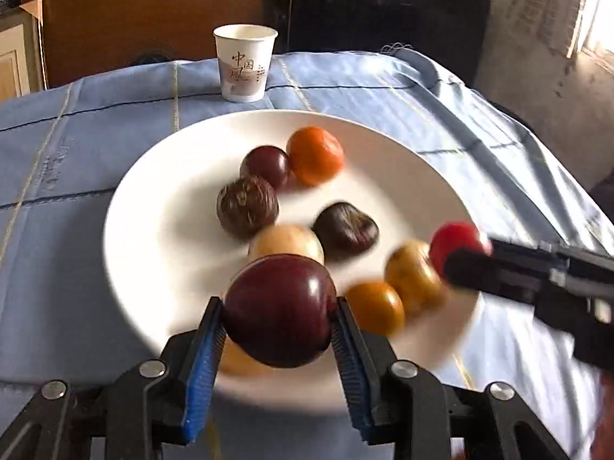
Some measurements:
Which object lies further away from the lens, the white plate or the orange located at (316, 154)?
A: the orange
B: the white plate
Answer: A
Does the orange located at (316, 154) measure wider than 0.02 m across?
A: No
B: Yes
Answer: B
